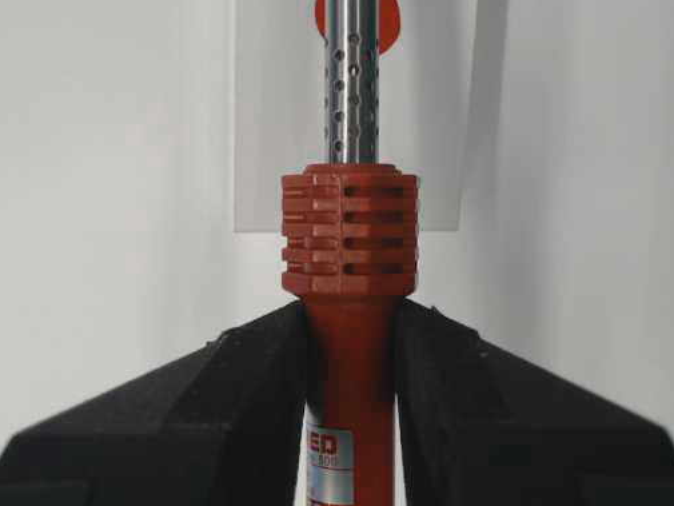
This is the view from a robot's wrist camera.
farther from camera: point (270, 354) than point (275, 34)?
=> Nope
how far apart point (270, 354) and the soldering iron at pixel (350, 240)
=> The Euclidean distance from point (270, 354) to the soldering iron at pixel (350, 240) measures 1.6 inches.
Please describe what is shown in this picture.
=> Two black gripper jaws hold a red-handled tool with a ridged collar and a perforated metal tube, against a pale background.
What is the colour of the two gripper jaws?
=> Black
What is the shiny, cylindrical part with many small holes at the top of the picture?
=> A perforated metal tube
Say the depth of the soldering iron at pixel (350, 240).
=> The range from the camera to the soldering iron at pixel (350, 240) is 5.9 inches.
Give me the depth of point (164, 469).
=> The camera is separated from point (164, 469) by 2.9 inches.
